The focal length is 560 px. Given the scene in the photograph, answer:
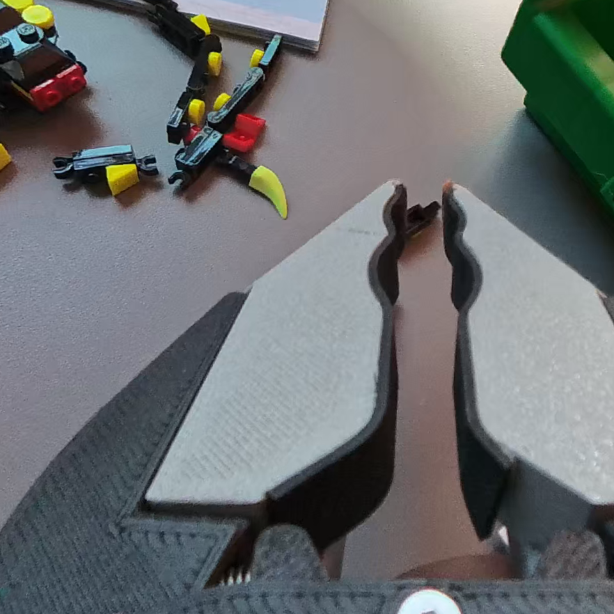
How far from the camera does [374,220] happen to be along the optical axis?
114 mm

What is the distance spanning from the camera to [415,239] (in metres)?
0.185

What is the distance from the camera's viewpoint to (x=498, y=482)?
70 mm

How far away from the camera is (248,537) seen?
0.223 ft

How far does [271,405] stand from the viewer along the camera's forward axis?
0.263ft

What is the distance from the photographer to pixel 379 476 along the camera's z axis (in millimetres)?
80

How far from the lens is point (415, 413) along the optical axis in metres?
0.167

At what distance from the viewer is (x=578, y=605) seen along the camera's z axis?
5.0cm

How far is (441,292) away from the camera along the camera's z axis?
7.06 inches
